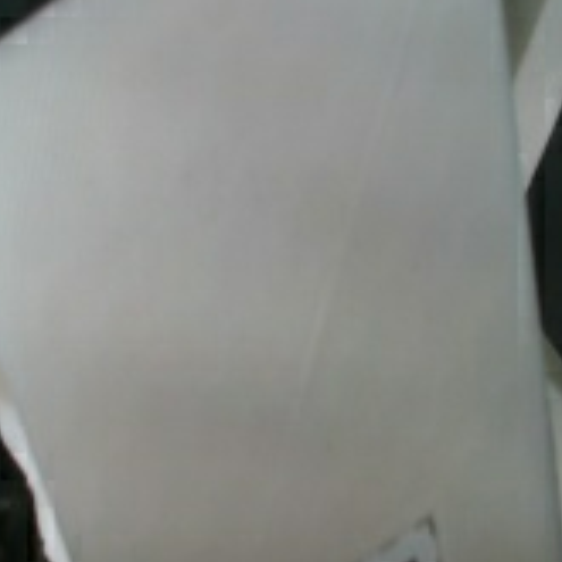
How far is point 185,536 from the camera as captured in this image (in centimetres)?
6.5

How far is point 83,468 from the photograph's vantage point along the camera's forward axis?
2.43 inches

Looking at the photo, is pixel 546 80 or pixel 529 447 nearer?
pixel 529 447

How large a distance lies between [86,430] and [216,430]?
1.4 centimetres

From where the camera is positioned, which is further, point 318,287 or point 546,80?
point 546,80

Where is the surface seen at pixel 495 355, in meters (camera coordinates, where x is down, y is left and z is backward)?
(0.005, -0.026, -0.065)

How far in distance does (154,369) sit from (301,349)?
17 mm

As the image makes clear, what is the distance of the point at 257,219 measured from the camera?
0.06 m

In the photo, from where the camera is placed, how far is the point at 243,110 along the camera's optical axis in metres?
0.06

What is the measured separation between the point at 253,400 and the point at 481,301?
2.8cm

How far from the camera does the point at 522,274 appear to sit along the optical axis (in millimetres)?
64

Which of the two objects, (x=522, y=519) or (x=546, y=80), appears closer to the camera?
(x=522, y=519)

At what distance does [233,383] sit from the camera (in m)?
0.06

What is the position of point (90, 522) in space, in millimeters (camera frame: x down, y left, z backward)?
(16, 22, -63)

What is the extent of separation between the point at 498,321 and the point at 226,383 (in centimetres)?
3.3

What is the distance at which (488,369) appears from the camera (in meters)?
0.07

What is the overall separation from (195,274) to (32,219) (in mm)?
17

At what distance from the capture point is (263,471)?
0.07 m

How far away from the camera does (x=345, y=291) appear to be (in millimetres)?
62

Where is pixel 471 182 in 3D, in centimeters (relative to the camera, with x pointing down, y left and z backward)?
(-0.6, -2.2, -6.1)

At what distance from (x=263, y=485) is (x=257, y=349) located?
0.033 feet
